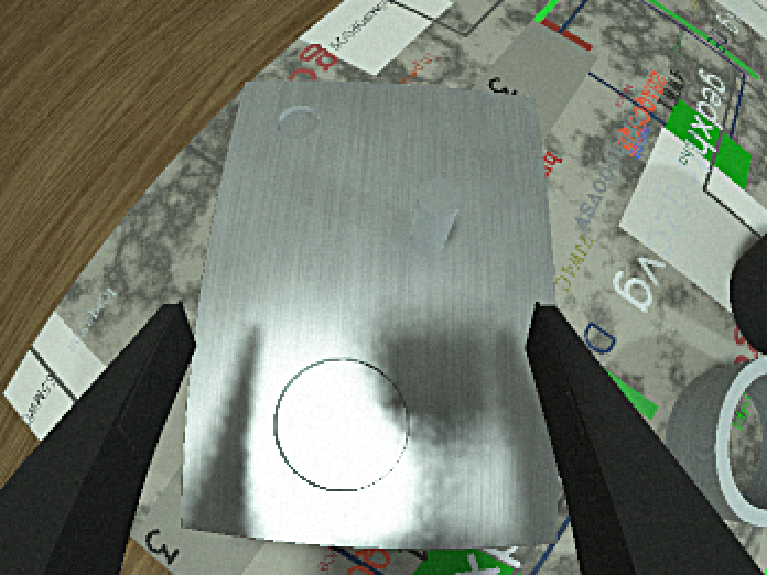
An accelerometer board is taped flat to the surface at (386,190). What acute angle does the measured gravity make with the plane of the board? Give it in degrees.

90 degrees

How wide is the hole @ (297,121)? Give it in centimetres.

2 centimetres

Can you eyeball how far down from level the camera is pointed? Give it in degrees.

73 degrees

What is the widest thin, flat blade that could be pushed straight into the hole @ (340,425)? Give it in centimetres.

5 centimetres

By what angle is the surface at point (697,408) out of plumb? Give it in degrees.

0 degrees

